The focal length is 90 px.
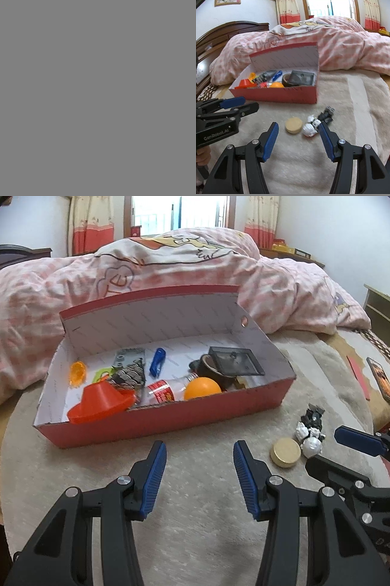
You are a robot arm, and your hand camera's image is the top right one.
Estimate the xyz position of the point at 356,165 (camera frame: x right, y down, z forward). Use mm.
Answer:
(94, 103, 84)

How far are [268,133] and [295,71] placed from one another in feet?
0.629

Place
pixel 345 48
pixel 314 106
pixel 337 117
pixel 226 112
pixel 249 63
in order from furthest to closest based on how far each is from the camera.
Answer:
pixel 249 63 → pixel 345 48 → pixel 314 106 → pixel 337 117 → pixel 226 112

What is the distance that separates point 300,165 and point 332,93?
6.84 inches

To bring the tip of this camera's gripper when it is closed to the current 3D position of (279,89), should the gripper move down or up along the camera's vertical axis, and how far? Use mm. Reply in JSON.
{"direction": "up", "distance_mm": 58}

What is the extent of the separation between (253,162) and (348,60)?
0.343m

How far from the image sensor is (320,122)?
0.468ft

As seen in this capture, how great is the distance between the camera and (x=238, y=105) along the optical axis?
17.2cm

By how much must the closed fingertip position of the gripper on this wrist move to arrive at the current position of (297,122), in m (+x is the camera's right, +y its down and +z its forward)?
(-0.002, 0.003, 0.033)

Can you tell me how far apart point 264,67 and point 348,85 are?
1.053ft

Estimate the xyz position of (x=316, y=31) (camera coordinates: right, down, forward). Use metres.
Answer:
(0.081, -0.240, 0.264)

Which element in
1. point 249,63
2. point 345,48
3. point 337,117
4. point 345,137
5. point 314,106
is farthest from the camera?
point 249,63

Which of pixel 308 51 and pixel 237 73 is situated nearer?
pixel 308 51

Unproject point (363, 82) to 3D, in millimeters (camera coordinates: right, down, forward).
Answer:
(200, -43, 205)

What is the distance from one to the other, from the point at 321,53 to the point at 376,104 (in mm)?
233

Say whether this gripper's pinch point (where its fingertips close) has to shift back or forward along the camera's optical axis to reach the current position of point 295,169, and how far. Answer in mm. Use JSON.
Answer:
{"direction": "back", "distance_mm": 21}

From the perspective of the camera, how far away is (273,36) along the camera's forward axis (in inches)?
13.11

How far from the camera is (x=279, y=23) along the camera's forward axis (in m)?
1.957

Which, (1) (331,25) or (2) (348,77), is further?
(1) (331,25)

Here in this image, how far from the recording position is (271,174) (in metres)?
0.103

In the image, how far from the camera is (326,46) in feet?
0.875

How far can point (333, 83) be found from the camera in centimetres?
24.3

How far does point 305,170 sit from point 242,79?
35.2 centimetres

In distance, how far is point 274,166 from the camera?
11.3cm

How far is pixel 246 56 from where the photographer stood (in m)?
0.355

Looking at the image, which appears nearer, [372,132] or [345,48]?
[372,132]

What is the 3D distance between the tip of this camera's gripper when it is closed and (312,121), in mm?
32
